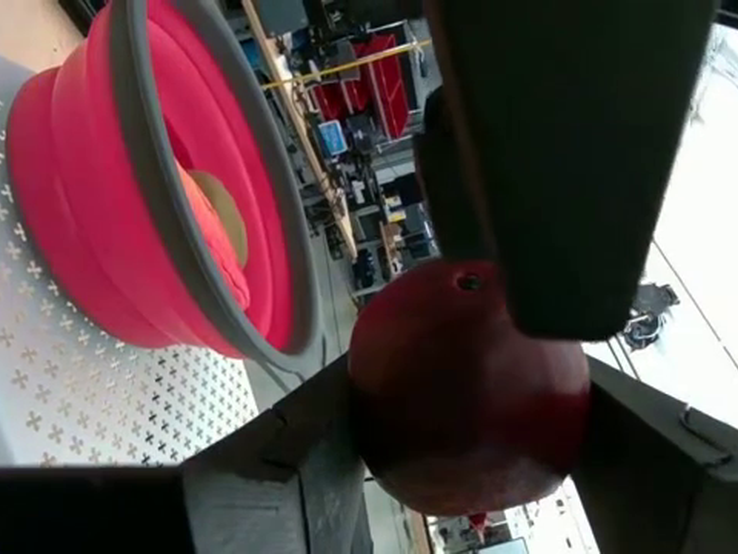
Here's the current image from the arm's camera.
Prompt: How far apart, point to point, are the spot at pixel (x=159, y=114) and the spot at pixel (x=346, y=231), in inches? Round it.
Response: The distance is about 118 in.

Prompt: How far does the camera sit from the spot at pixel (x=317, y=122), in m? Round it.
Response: The camera is 2.88 m from the spot at pixel (x=317, y=122).

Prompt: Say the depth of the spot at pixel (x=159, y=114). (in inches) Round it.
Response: Roughly 6 in from the viewpoint.

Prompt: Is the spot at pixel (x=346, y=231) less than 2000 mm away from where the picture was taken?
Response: no

